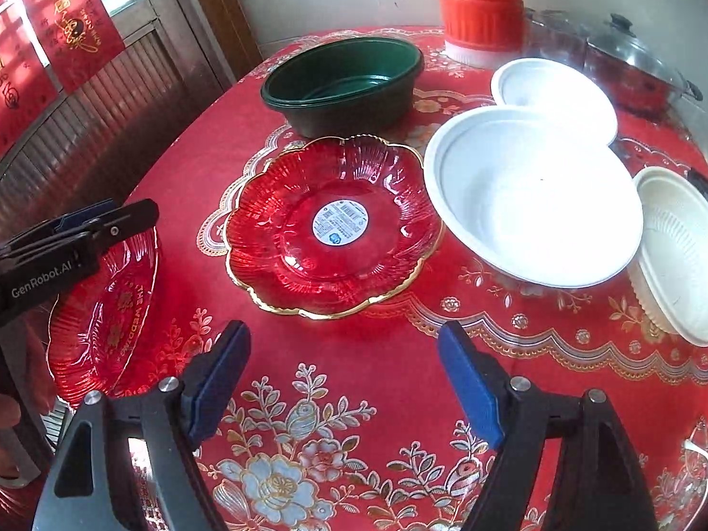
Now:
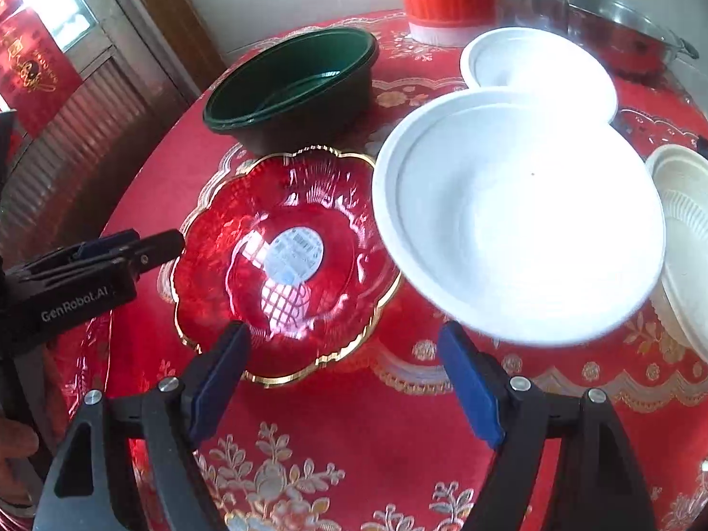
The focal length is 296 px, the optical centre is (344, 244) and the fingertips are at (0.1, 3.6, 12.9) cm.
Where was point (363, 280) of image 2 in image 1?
[403, 245]
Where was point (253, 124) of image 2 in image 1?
[305, 109]
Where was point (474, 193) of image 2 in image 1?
[496, 191]
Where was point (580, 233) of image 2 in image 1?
[577, 229]
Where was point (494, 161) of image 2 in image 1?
[513, 168]
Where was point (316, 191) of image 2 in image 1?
[363, 171]
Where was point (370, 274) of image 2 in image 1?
[409, 241]
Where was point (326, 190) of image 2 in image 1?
[372, 171]
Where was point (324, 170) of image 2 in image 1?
[374, 154]
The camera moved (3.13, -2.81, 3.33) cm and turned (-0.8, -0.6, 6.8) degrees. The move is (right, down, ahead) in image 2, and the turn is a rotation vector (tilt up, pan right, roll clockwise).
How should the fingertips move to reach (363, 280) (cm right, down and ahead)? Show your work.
In image 1: (403, 245)
Lens distortion: small
With the camera's turn undone = (403, 245) rotated by (0.8, 0.6, -6.8) degrees = (406, 234)
Disparity in y = 234 - 280 = -46 px
Pixels from centre = 234 - 244 = -10 px
Depth = (focal length * move down - pixels from centre * move ahead) / disparity = (296 * (-2.81) - (-10) * 3.33) / (-46) = (-831.76 - (-33.3)) / (-46) = -798.46 / (-46) = 17.4 cm
Right of the camera = (x - centre x) * depth / focal length = (363 - 344) * 17.4 / 296 = 1.1 cm
Down from the camera = (y - centre y) * depth / focal length = (280 - 244) * 17.4 / 296 = 2.1 cm
From the fingertips = (right, down, depth) - fingertips = (1.1, 2.1, 17.4) - (0.1, 3.6, 12.9) = (1.0, -1.5, 4.5) cm
Is that point where the fingertips would close? no
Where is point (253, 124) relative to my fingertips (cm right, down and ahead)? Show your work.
In image 1: (305, 109)
Lens distortion: too large to triangulate
Depth by eye ~ 19.4 cm
Right of the camera ~ -6.6 cm
Down from the camera ~ -8.7 cm
From the fingertips = (right, down, depth) - fingertips = (-6.6, -8.7, 19.4) - (0.1, 3.6, 12.9) = (-6.7, -12.3, 6.5) cm
Is that point where the fingertips would close? no
